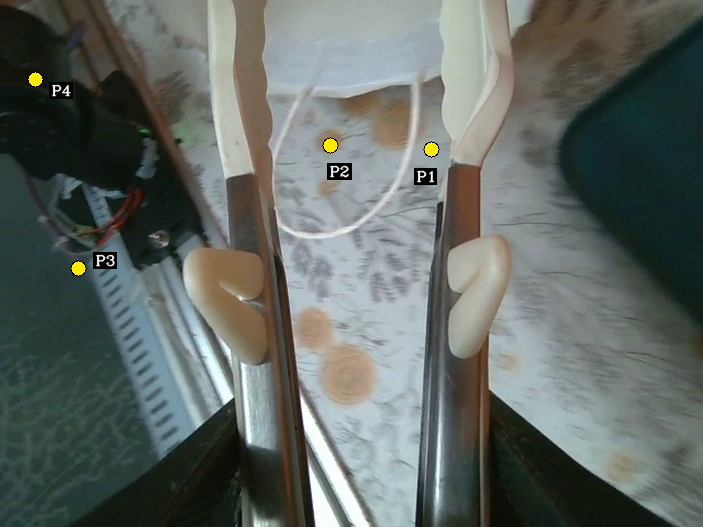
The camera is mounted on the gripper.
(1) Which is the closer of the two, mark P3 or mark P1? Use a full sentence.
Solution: Between mark P3 and mark P1, the one that comes first in depth is mark P1.
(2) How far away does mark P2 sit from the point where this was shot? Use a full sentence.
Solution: The distance from the camera to mark P2 comes out to 32.5 cm.
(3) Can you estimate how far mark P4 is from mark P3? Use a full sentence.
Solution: The distance from mark P3 to mark P4 is 18.4 cm.
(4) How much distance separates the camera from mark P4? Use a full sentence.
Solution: Relative to the camera, mark P4 sits at a depth of 25.8 cm.
